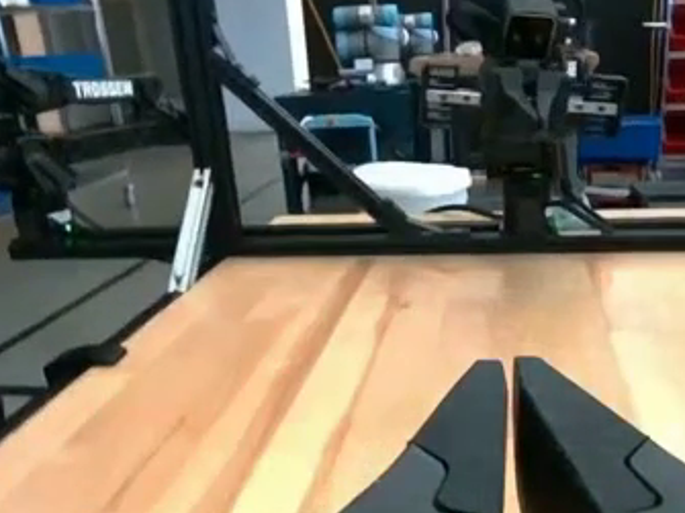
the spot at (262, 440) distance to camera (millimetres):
428
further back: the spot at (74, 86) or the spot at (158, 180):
spot at (158, 180)
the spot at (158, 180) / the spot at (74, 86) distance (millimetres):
3387
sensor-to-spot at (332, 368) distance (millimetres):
513
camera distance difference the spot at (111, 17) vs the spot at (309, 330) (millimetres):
4015
